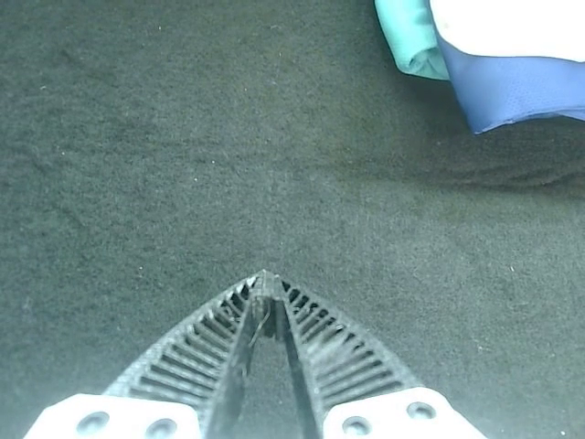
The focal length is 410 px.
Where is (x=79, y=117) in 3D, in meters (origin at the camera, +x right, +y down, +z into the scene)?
(-0.097, -0.045, 0.194)

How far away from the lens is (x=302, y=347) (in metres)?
0.10

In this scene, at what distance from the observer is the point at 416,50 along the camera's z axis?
0.19 meters

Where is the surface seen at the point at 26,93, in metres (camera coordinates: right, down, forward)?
(-0.124, -0.057, 0.197)

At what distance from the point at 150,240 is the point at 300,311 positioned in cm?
8.8

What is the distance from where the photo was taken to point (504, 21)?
17.1 centimetres

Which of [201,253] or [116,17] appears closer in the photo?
[201,253]

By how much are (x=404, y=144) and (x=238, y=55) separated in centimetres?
9.6

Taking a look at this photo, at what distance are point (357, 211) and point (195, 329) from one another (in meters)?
0.10

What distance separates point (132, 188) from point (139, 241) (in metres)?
0.03

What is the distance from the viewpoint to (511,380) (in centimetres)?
16.1

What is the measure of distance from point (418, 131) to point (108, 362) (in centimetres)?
16.8

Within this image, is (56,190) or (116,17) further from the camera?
(116,17)

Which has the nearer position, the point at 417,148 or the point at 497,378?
the point at 497,378

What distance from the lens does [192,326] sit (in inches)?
3.95

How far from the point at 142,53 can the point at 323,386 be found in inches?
7.44

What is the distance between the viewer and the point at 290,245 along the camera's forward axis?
6.89 inches

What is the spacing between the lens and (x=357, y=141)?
7.81 inches

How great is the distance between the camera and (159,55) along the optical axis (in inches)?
8.30

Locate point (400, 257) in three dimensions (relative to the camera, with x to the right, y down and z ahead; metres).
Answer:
(0.048, 0.019, 0.177)

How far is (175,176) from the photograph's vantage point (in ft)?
0.61
